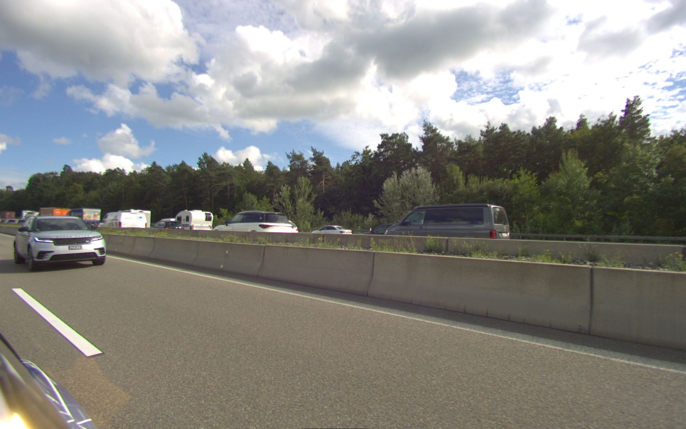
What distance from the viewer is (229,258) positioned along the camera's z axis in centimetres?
1019

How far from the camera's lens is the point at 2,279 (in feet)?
30.5

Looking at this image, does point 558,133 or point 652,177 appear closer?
point 652,177

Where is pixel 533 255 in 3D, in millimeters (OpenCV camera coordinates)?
(3372, 708, 6151)

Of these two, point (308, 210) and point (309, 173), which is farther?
point (309, 173)

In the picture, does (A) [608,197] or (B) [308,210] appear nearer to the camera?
(A) [608,197]

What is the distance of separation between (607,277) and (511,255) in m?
1.52

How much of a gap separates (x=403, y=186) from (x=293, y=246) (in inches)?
1236

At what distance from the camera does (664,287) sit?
414 cm

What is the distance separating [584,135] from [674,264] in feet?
181

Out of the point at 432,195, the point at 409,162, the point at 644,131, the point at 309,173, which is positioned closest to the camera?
the point at 432,195

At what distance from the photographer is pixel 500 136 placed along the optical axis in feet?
168

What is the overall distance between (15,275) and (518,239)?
13.1m

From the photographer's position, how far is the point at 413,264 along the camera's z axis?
6.31 m

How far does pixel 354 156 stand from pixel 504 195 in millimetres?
35294

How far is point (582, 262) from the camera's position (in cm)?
537

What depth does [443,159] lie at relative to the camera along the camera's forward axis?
59.3 metres

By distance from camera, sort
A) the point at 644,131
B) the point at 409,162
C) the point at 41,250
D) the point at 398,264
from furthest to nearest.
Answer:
the point at 409,162 > the point at 644,131 > the point at 41,250 > the point at 398,264

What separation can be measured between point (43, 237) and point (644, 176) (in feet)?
119

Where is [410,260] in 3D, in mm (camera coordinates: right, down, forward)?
(1300, 813, 6376)

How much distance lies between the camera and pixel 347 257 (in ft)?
24.2

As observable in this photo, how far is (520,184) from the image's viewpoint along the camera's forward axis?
30954mm

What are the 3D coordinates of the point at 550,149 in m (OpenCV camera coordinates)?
(30.18, -8.85, 50.68)
